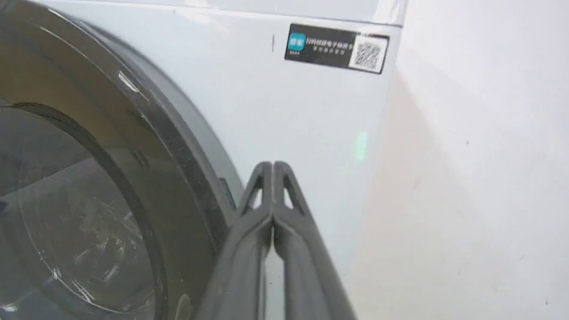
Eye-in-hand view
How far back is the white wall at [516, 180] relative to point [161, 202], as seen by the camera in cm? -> The gap is 45.0 centimeters.
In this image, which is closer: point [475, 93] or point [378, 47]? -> Point [378, 47] is the nearer one.
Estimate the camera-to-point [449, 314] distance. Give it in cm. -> Roughly 73.4 centimeters.
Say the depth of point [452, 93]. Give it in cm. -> Somewhere near 62.3 centimeters.
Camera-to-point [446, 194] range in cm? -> Depth: 67.1 centimeters.
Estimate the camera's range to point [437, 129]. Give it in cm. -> Estimated at 64.3 centimeters.
